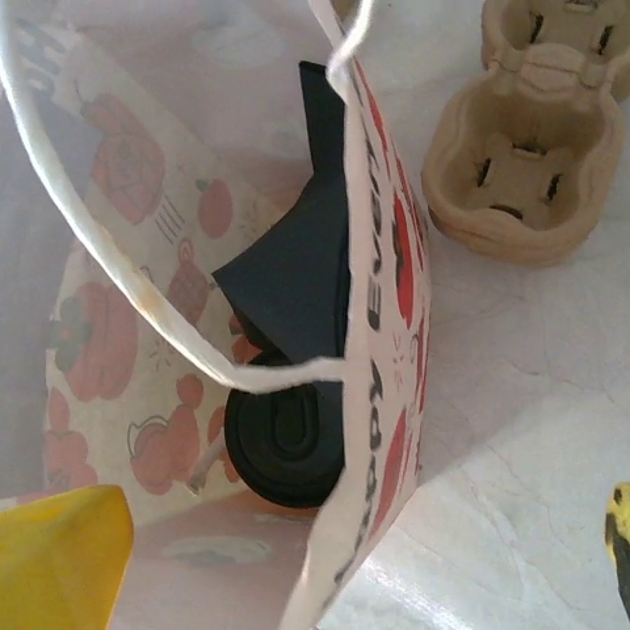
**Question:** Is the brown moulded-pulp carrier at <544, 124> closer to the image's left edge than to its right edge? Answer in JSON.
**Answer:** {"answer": "no"}

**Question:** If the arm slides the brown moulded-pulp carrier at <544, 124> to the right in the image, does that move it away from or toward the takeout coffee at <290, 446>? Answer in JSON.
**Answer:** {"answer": "away from"}

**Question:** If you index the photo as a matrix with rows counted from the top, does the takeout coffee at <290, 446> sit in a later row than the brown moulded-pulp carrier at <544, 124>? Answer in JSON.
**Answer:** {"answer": "yes"}

